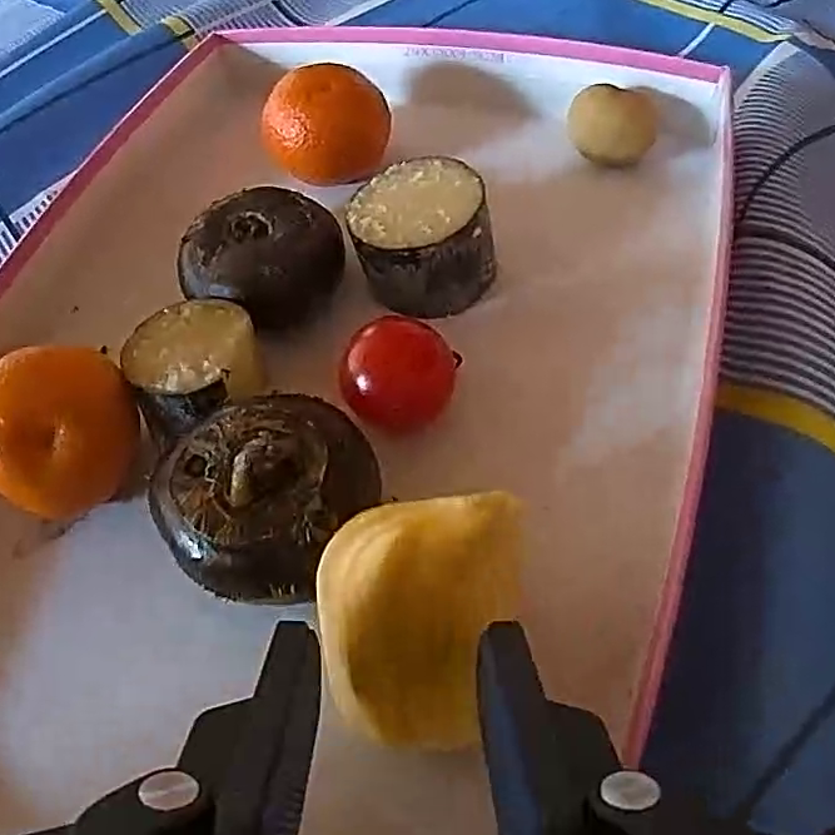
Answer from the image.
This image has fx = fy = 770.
Q1. On the screen, to get to the yellow fruit wedge, which vertical direction does the cherry tomato at (396, 374) need to take?
A1. Down.

Q2. Is the cherry tomato at (396, 374) too wide to fit in a gripper that opens to 0.4 inches? Reply YES or NO.
A2. YES.

